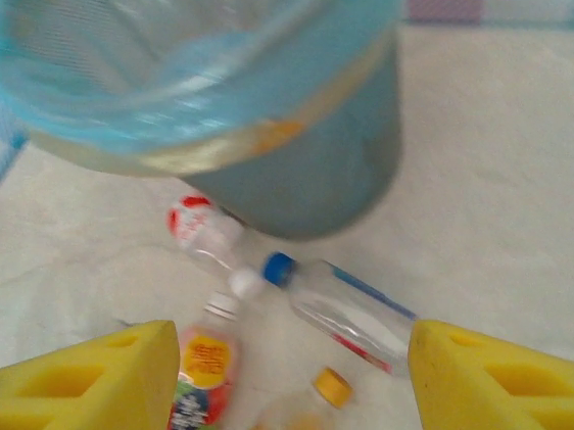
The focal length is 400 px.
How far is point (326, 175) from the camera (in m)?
0.303
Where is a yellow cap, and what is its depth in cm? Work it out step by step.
Pixel: (331, 385)
Edge pixels: (323, 397), (342, 378)
Size in the image = √((342 − 323)² + (397 − 378)²) = 27 px
Real size ≈ 2.1 cm
Depth = focal length × real size / size in the image = 400 × 2.1 / 27 = 31.1 cm
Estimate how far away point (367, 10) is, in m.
0.185
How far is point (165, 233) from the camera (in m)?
0.492
